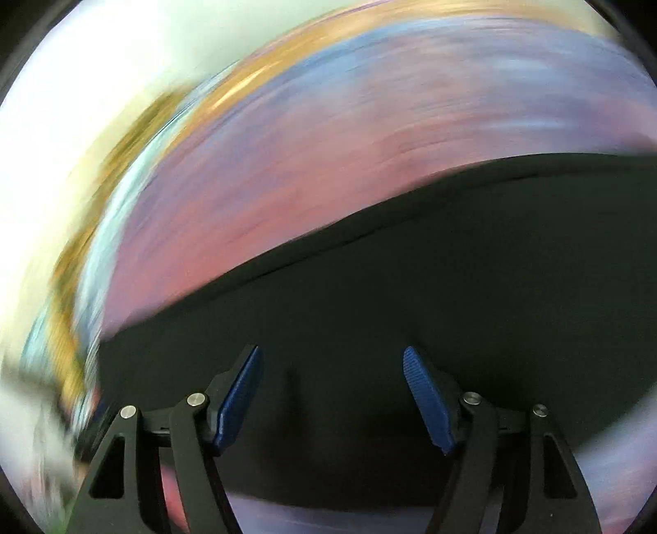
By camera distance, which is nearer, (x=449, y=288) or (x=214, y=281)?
(x=449, y=288)

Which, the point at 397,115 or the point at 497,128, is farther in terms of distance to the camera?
the point at 397,115

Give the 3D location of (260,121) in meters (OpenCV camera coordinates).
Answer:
(-0.100, -0.223, 0.289)

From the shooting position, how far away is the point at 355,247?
151mm

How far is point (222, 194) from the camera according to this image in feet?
0.85

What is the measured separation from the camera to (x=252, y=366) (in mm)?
111

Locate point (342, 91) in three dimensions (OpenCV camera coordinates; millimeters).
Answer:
(11, -210, 221)

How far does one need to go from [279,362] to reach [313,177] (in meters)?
0.14

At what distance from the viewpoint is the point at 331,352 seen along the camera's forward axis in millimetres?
137

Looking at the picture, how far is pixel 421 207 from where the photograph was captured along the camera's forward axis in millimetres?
138

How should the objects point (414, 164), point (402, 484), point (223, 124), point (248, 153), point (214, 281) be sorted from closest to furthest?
point (402, 484)
point (414, 164)
point (214, 281)
point (248, 153)
point (223, 124)

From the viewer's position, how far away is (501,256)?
108mm

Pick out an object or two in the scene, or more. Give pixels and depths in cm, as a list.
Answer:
- black pants (410, 287): 12.7 cm

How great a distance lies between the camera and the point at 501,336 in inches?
3.84

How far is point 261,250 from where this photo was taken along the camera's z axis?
19.3 centimetres

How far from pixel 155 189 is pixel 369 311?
1.886 ft

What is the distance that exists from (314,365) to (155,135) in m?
1.08

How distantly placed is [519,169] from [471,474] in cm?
15.7
